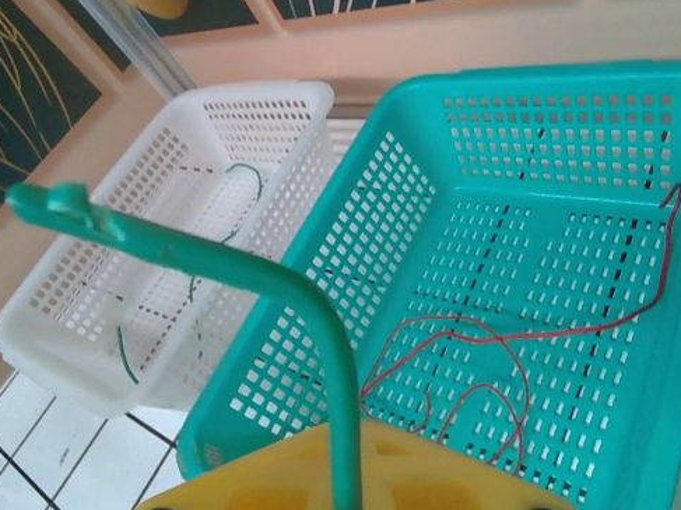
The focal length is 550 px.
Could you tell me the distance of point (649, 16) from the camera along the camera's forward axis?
0.42 meters

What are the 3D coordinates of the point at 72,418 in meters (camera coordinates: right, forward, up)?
(-0.278, 0.568, -0.169)

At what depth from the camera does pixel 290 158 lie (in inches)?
18.77

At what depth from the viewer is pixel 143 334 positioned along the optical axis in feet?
1.92

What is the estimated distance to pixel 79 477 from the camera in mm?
516

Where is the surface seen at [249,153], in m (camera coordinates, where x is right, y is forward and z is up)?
(-0.110, 0.664, 0.123)

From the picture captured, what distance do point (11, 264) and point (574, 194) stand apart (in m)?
0.68

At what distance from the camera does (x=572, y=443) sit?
33.9 cm

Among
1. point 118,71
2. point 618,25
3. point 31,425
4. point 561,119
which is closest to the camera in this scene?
point 561,119

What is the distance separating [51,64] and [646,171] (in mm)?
708

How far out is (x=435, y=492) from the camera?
0.233 feet

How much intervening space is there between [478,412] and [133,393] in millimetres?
242

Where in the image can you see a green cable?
[311,312]

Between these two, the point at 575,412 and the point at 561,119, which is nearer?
the point at 575,412

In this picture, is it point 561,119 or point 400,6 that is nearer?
point 561,119

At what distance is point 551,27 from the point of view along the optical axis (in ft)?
1.52

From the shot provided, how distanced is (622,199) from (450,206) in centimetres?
13.9

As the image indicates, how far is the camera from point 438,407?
1.284 ft
